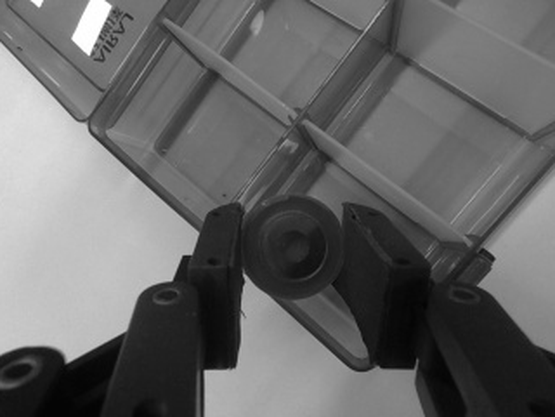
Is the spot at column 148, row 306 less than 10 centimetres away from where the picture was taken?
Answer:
Yep.
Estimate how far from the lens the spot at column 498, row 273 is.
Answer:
About 14.0 centimetres.
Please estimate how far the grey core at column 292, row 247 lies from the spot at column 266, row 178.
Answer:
About 4.3 centimetres.
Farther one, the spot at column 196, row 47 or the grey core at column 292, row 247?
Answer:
The spot at column 196, row 47.
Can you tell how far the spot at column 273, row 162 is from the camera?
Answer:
About 12.4 centimetres.
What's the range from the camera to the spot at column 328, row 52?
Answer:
About 15.8 centimetres.
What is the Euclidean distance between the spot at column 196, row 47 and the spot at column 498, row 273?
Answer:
About 13.9 centimetres.
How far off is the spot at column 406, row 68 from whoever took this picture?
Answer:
About 14.9 centimetres.
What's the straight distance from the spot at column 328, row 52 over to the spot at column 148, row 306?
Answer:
About 13.2 centimetres.
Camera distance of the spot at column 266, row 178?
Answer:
About 12.6 centimetres.
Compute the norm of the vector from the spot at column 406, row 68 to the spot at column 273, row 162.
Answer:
About 7.0 centimetres.
